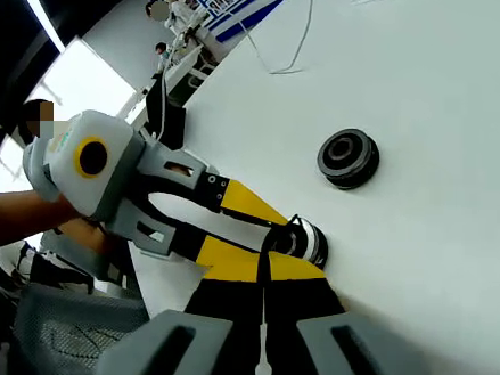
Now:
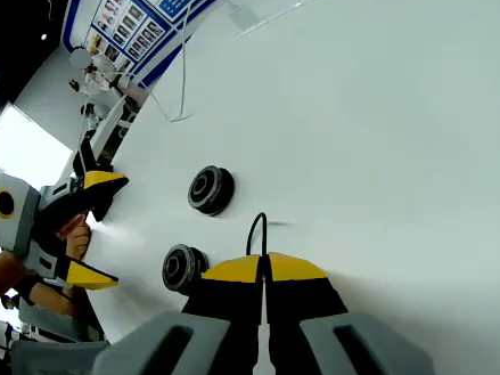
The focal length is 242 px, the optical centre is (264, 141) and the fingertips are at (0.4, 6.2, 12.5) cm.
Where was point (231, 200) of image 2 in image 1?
[374, 175]
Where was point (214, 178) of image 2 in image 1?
[362, 145]
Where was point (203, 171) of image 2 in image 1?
[343, 133]
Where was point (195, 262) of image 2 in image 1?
[317, 241]
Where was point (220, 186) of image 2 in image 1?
[369, 156]
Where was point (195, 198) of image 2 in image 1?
[330, 164]
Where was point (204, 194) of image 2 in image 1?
[347, 162]
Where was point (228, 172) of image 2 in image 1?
[373, 141]
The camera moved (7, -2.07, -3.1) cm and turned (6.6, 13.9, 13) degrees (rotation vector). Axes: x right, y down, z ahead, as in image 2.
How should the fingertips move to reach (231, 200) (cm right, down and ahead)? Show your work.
In image 1: (374, 175)
Lens distortion: too large to triangulate
Depth by eye ~ 19.7 cm
Right of the camera = (x - centre x) * depth / focal length = (231 - 264) * 19.7 / 242 = -2.7 cm
Down from the camera = (y - centre y) * depth / focal length = (200 - 141) * 19.7 / 242 = 4.8 cm
Offset = (right, down, depth) - fingertips = (-2.7, 4.8, 19.7) - (0.4, 6.2, 12.5) = (-3.1, -1.4, 7.2) cm
Between the fingers? no
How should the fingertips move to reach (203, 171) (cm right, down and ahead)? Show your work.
In image 1: (343, 133)
Lens distortion: small
With the camera's turn undone = (343, 133) rotated by (-6.6, -13.9, -13) degrees = (282, 150)
Parallax in x = 282 - 203 = 79 px
Pixels from centre = 282 - 264 = 18 px
Depth = (focal length * move right - pixels from centre * move ahead) / parallax = (242 * 7 - 18 * (-3.1)) / 79 = (1694 - (-55.8)) / 79 = 1749.8 / 79 = 22.1 cm
Right of the camera ~ -5.8 cm
Down from the camera ~ 2.9 cm
Offset = (right, down, depth) - fingertips = (-5.8, 2.9, 22.1) - (0.4, 6.2, 12.5) = (-6.2, -3.3, 9.6) cm
Between the fingers? no
